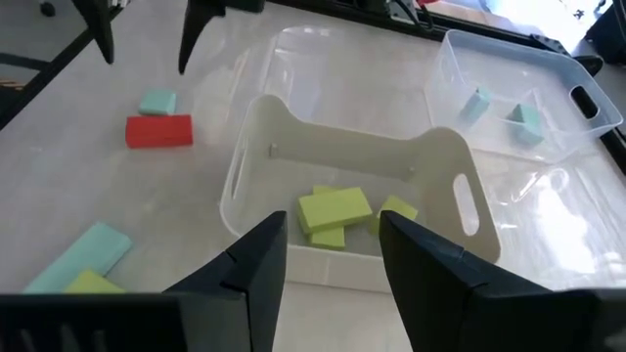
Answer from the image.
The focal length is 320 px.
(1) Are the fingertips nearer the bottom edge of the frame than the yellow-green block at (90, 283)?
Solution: No.
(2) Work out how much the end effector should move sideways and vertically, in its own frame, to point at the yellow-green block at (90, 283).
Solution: Shift 16 cm to the left and 8 cm down.
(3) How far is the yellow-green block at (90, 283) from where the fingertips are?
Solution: Around 19 cm, I'd say.
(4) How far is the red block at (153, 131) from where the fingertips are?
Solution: Around 26 cm, I'd say.
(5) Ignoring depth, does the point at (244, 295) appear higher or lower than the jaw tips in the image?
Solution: In the image, the point at (244, 295) appears lower than the jaw tips.
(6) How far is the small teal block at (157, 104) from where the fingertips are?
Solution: Around 29 cm, I'd say.
